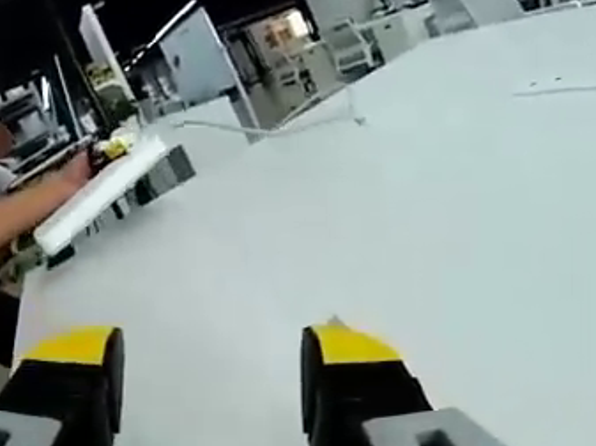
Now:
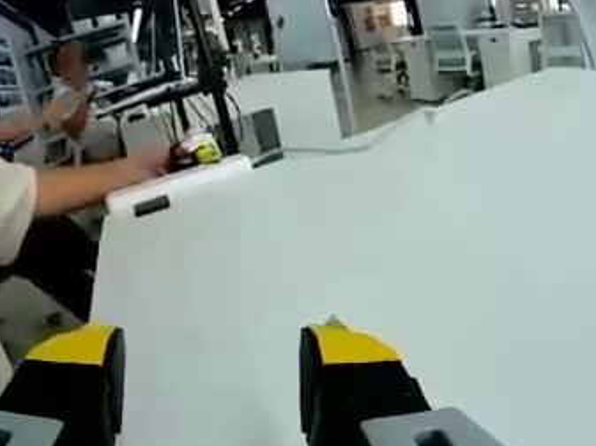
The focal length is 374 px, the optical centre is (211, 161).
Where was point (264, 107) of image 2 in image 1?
[175, 145]
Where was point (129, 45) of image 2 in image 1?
[42, 112]
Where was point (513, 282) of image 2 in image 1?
[333, 244]
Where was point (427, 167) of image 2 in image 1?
[282, 166]
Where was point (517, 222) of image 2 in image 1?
[350, 191]
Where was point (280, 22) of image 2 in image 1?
[176, 60]
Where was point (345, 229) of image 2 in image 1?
[201, 236]
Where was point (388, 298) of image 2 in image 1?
[221, 281]
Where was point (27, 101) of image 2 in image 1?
out of view
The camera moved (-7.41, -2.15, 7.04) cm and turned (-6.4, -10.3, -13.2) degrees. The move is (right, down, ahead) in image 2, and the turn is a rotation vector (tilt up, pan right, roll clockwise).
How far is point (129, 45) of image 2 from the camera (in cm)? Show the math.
Match in image 1: (42, 112)
Lens distortion: too large to triangulate
Depth ≈ 475.0 cm
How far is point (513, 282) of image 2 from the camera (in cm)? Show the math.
Match in image 1: (333, 244)
Lens distortion: too large to triangulate
Depth ≈ 17.1 cm
